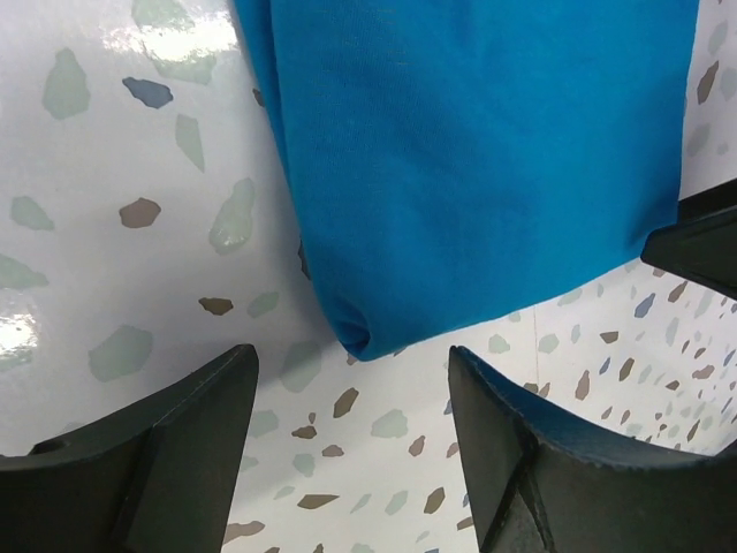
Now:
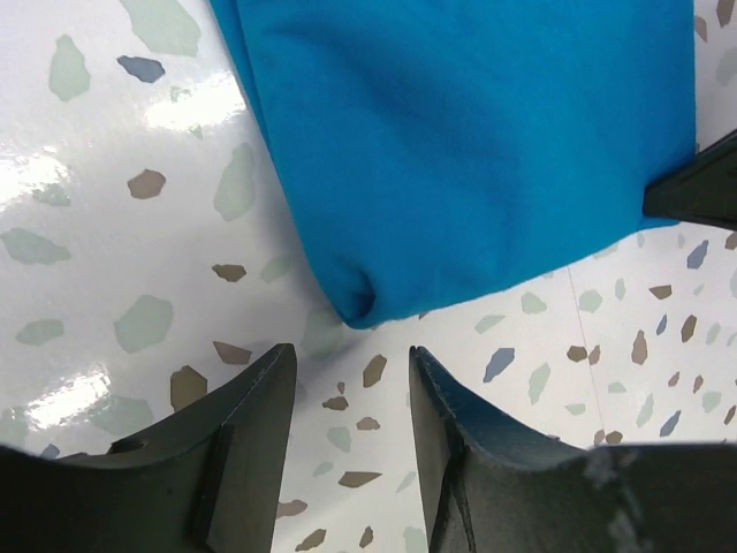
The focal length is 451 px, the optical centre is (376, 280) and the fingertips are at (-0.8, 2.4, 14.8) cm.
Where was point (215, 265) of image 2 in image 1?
[202, 298]
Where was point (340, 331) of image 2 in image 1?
[319, 366]
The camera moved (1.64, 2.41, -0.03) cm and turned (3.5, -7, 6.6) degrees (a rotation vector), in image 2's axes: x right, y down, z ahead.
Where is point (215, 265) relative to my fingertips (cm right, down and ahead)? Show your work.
In image 1: (202, 298)
Lens distortion: small
Without the rotation = (202, 298) rotated by (-3.5, 7, -6.6) degrees = (267, 341)
Parallax in y = 341 - 265 = 76 px
Pixels from centre = 341 - 280 = 61 px
Depth = (focal length × move down - pixels from centre × move ahead) / parallax = (451 × 2.41 - 61 × (-0.03)) / 76 = (1086.91 - (-1.83)) / 76 = 1088.74 / 76 = 14.3 cm
Right of the camera = (x - centre x) × depth / focal length = (215 - 376) × 14.3 / 451 = -5.1 cm
Down from the camera = (y - centre y) × depth / focal length = (265 - 280) × 14.3 / 451 = -0.5 cm
Offset = (right, down, depth) - fingertips = (-5.1, -0.5, 14.3) - (-0.8, 2.4, 14.8) = (-4.3, -2.9, -0.5) cm
Between the fingers? no
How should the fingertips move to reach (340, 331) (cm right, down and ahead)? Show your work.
In image 1: (319, 366)
Lens distortion: small
Without the rotation = (319, 366) rotated by (-3.5, 7, -6.6) degrees = (386, 397)
Parallax in y = 397 - 331 = 66 px
Pixels from centre = 397 - 280 = 117 px
Depth = (focal length × move down - pixels from centre × move ahead) / parallax = (451 × 2.41 - 117 × (-0.03)) / 66 = (1086.91 - (-3.51)) / 66 = 1090.42 / 66 = 16.5 cm
Right of the camera = (x - centre x) × depth / focal length = (340 - 376) × 16.5 / 451 = -1.3 cm
Down from the camera = (y - centre y) × depth / focal length = (331 - 280) × 16.5 / 451 = 1.9 cm
Offset = (right, down, depth) - fingertips = (-1.3, 1.9, 16.5) - (-0.8, 2.4, 14.8) = (-0.5, -0.5, 1.7) cm
Between the fingers? no
